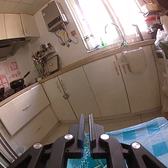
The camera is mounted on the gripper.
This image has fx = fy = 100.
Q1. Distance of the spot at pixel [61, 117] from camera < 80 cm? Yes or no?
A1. no

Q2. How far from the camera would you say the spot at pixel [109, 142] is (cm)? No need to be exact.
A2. about 7 cm

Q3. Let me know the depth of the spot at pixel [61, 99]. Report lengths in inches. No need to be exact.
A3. about 52 in

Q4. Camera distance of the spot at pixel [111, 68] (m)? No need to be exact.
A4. about 0.94 m

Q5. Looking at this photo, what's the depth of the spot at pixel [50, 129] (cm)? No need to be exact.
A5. about 134 cm

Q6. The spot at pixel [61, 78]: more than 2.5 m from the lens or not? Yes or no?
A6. no

